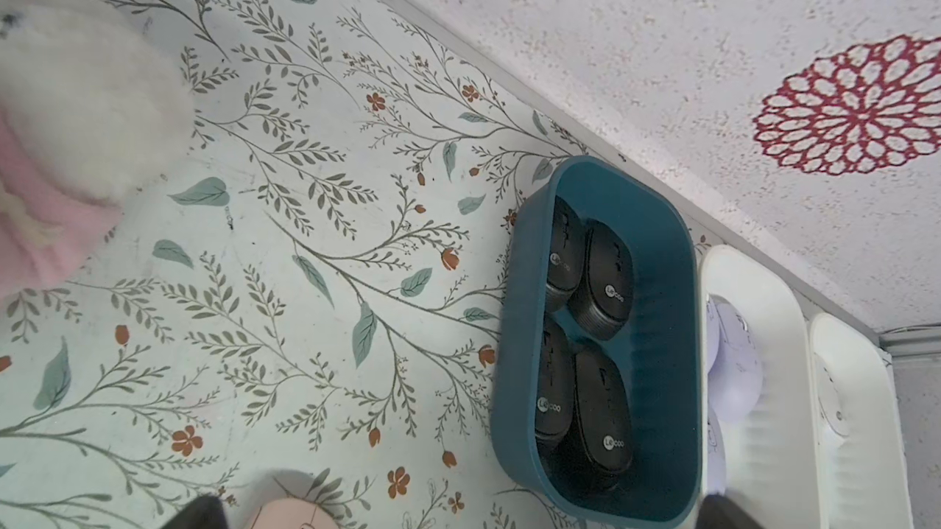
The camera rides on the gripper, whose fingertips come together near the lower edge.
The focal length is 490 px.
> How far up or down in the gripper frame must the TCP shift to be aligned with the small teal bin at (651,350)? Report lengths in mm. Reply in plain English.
In gripper coordinates, the vertical correction needed to align with the small teal bin at (651,350) is 186 mm down.
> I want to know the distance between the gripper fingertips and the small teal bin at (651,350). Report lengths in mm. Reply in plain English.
The separation between the fingertips and the small teal bin at (651,350) measures 374 mm.
